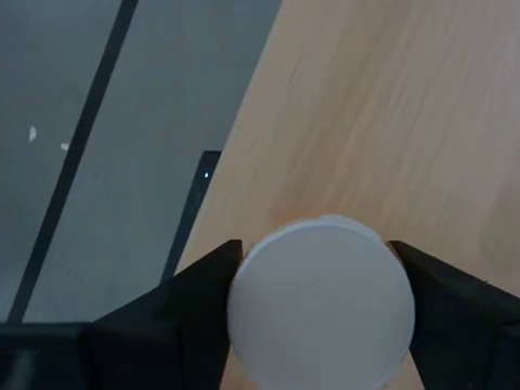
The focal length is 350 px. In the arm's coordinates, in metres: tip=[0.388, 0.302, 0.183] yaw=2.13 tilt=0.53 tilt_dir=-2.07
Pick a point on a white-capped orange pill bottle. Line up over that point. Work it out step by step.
White-capped orange pill bottle: at (321, 300)
Spot straight below the gripper: (320, 259)
Error right in the picture ≈ 0.005 m
Error up in the picture ≈ -0.008 m
Picture right, in the arm's axes = (cos(yaw), sin(yaw)) = (cos(2.13), sin(2.13)) = (-0.531, 0.848)
Picture up, in the arm's axes = (-sin(yaw), cos(yaw)) = (-0.848, -0.531)
Move = error right × picture right + error up × picture up = 0.005 × (-0.531, 0.848) + (-0.008) × (-0.848, -0.531) = (0.004, 0.008) m
Goal = tip + move = (0.388, 0.302) + (0.004, 0.008) = (0.392, 0.310) m
Length of the move = √(0.004² + 0.008²) = 0.009 m
Lined up to begin with (within 0.02 m)? 0.009 < 0.02, so yes
